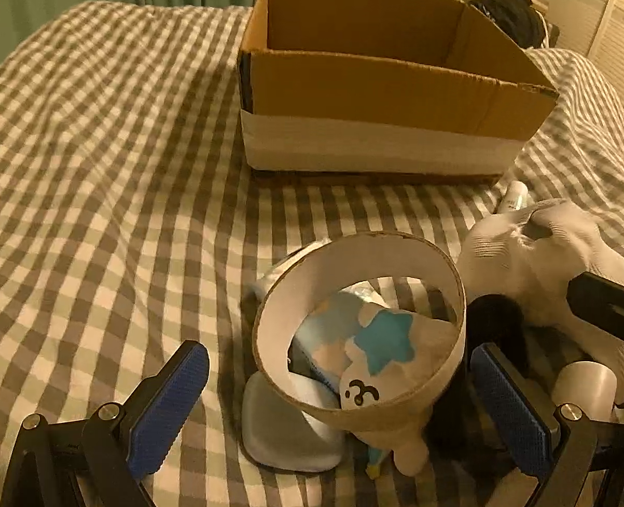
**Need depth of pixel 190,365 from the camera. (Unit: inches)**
3.7

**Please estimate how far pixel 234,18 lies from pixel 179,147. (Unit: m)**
0.218

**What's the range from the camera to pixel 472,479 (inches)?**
3.9

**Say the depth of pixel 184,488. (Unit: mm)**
79

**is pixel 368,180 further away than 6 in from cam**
Yes.

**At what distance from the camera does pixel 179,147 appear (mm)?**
230

